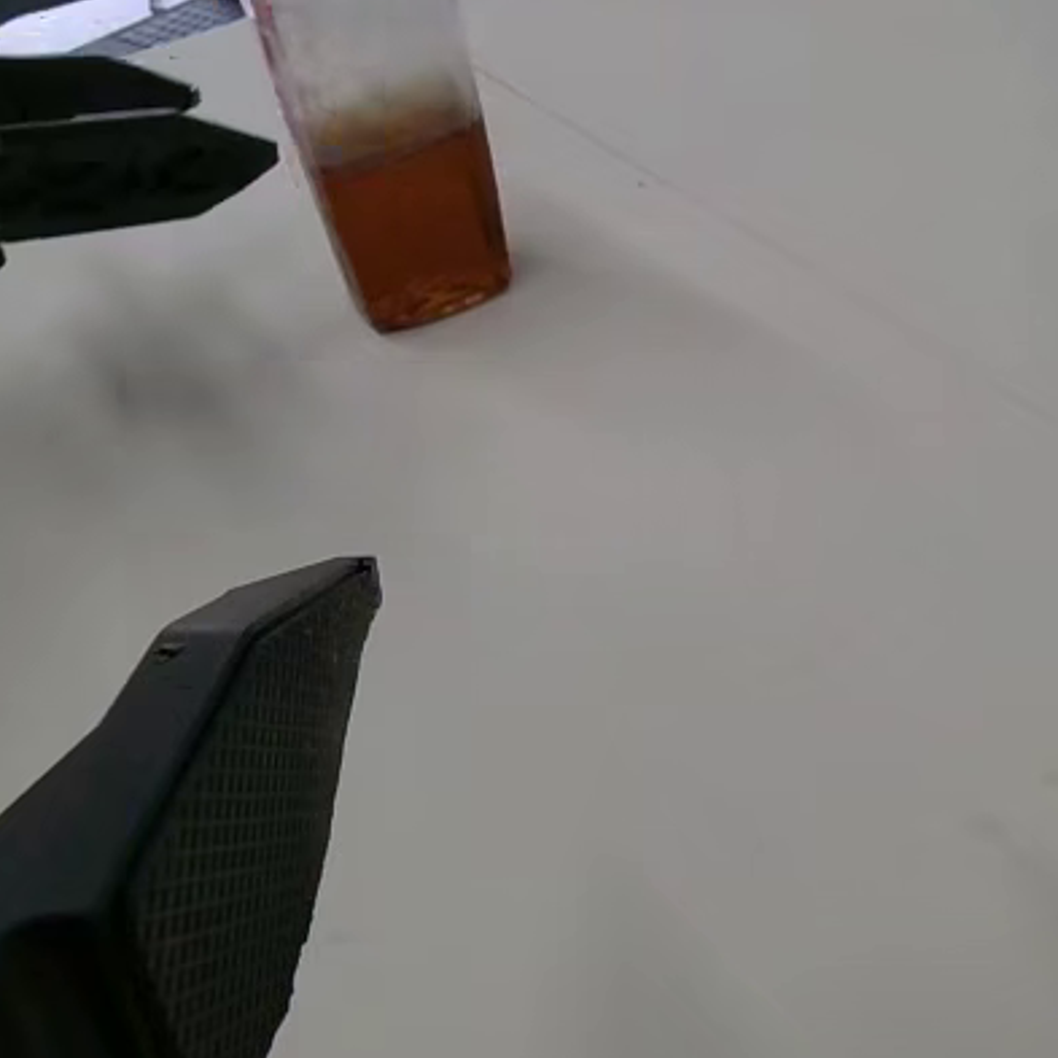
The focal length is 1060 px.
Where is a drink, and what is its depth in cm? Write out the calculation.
Pixel: (413, 214)
Edges: (398, 152), (443, 316)
Size in pixels = sqrt((443 - 398)^2 + (316 - 152)^2) = 170 px
Physical size ≈ 5.7 cm
Distance = focal length * physical size / size in pixels = 1060 * 5.7 / 170 = 35.5 cm
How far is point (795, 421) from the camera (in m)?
0.301
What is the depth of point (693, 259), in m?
0.371
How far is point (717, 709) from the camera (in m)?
0.233
